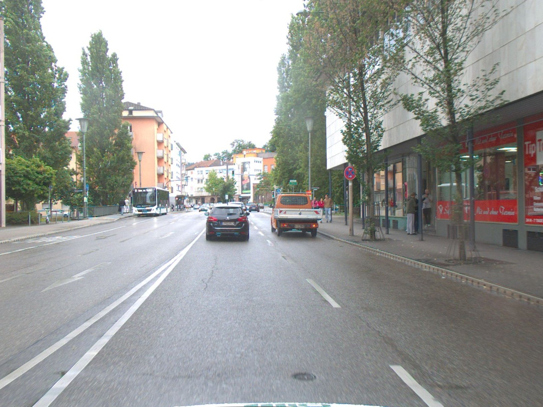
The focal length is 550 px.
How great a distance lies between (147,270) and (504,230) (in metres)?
11.4

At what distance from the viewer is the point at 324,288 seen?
33.8 ft

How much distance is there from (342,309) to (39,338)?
4.18m

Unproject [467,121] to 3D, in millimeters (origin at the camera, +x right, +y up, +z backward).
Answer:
(5160, 2065, -14545)

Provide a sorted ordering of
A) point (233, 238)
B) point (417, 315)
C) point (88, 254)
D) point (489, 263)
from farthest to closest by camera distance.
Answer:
point (233, 238), point (88, 254), point (489, 263), point (417, 315)

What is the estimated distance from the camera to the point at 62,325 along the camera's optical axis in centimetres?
707

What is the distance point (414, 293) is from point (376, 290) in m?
0.66

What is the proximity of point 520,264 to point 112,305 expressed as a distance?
915 cm

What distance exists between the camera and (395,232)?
85.3ft

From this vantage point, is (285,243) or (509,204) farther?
(285,243)

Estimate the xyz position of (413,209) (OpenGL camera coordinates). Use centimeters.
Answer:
(617, -24, -2395)

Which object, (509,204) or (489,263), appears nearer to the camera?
(489,263)

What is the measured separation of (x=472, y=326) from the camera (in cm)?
712

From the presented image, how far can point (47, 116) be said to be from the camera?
5226 centimetres

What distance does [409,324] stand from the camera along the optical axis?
23.9 feet

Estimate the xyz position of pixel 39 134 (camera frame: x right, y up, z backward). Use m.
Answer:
(-23.65, 6.74, -55.22)

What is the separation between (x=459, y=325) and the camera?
23.5ft

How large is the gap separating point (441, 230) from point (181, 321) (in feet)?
57.4

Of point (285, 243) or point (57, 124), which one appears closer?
point (285, 243)

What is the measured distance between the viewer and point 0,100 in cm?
3628

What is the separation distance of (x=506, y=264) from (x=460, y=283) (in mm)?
2454

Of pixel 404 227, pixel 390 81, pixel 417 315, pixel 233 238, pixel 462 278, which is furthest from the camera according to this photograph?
pixel 404 227

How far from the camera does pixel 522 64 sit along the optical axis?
43.1 feet
